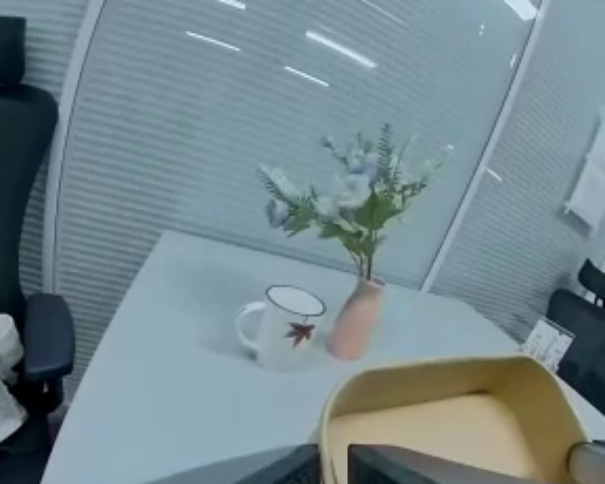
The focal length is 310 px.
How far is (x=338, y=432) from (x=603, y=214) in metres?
1.720

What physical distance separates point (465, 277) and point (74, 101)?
124.3 centimetres

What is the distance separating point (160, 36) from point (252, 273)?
1.854 feet

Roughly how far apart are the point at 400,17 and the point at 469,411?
89.5cm

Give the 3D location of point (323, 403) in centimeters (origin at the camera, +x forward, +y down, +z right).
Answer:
(34.4, 19.2, 2.2)

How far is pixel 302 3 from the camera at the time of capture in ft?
2.193

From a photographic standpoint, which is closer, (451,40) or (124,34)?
(124,34)

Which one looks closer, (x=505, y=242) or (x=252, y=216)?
(x=252, y=216)

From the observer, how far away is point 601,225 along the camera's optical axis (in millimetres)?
1138

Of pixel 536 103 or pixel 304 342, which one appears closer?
pixel 304 342

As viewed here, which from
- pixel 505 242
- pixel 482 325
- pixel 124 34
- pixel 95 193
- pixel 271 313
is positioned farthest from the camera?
pixel 505 242

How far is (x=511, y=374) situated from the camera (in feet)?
0.499

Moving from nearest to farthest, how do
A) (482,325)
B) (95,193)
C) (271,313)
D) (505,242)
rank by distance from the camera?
(271,313), (95,193), (482,325), (505,242)

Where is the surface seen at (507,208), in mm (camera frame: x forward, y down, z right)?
(973, -136, 709)

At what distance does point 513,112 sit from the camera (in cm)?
86.1

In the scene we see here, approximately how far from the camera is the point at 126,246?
2.485ft

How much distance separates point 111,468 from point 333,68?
83.2cm

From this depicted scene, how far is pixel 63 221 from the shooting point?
0.701 meters

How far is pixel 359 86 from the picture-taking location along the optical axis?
0.758 meters

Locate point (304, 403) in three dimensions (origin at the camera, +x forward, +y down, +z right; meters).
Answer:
(0.336, 0.187, -0.001)

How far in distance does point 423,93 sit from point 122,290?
0.955m

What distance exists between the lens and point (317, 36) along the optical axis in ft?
2.298

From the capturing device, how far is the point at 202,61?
67.1cm
